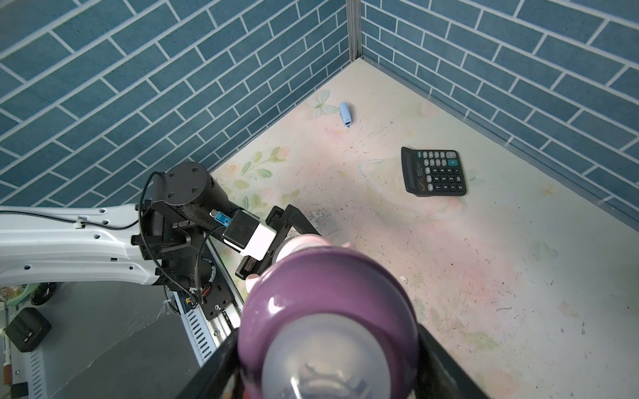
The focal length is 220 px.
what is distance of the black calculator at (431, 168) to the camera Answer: approximately 54.7cm
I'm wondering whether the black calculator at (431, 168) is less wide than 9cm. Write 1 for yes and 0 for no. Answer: 0
